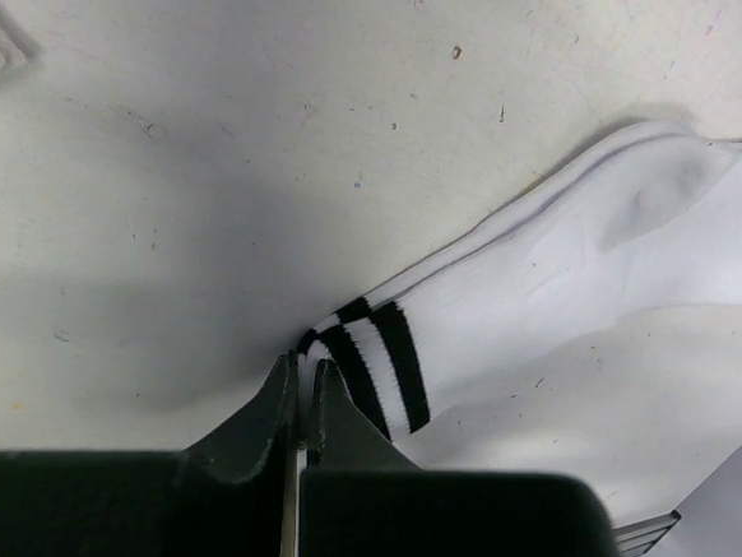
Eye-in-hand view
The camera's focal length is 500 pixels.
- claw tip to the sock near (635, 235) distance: 14.1 cm
